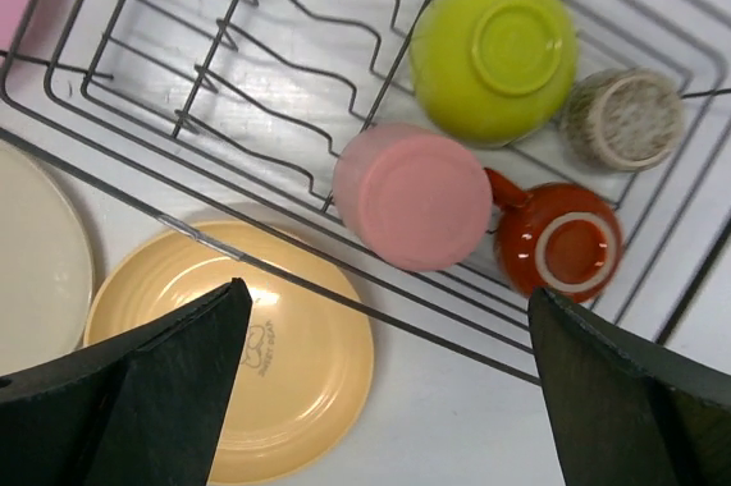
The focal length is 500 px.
Of the two candidates, the red mug at (558, 238) and the rack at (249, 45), the one nearest the TCP is the red mug.
Ignoring sideways offset, the grey-beige speckled cup is ahead of the fingertips along the tool axis by 0.178 m.
From the hand's current position, the lime-green bowl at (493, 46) is to the right.
